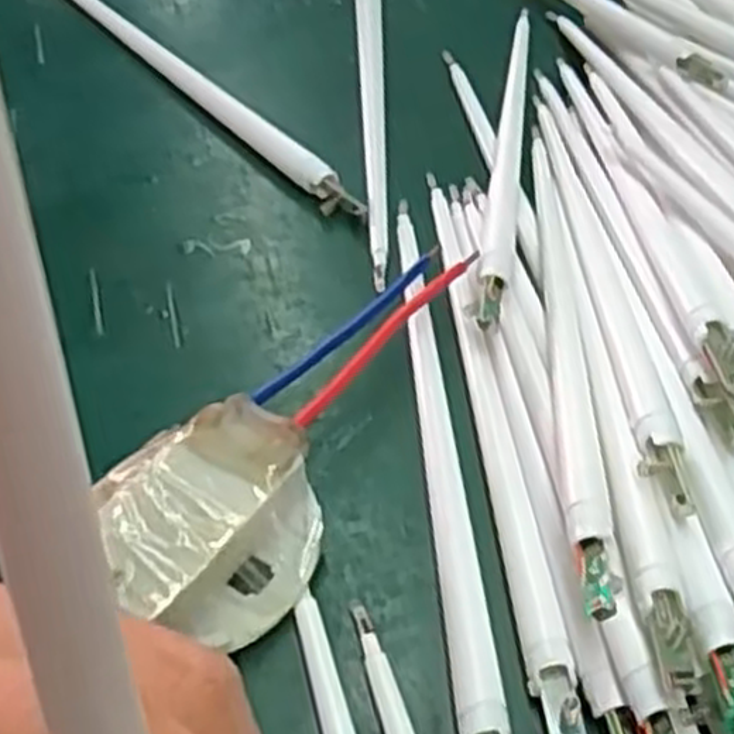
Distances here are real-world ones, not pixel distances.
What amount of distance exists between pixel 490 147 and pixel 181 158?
0.367 feet

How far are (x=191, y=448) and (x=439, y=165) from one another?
0.496 ft

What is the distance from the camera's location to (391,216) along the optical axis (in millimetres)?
350

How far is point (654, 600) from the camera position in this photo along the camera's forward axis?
0.757ft

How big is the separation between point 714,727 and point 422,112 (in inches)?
9.83

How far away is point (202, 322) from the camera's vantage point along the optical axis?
32.5 centimetres

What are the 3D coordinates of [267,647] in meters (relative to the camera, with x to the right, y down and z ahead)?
(-0.022, 0.066, 0.256)

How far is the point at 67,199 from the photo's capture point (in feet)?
1.187

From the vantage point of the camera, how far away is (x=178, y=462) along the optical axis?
269mm

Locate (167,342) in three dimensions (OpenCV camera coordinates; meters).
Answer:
(-0.059, -0.009, 0.322)

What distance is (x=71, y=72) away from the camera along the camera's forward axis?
1.349ft

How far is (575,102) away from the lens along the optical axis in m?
0.387

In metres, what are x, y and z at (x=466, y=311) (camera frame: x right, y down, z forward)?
(0.031, -0.017, 0.306)

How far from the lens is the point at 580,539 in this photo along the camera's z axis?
0.795ft

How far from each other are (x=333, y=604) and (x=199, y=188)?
16.6 centimetres

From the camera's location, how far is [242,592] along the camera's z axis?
0.857 ft
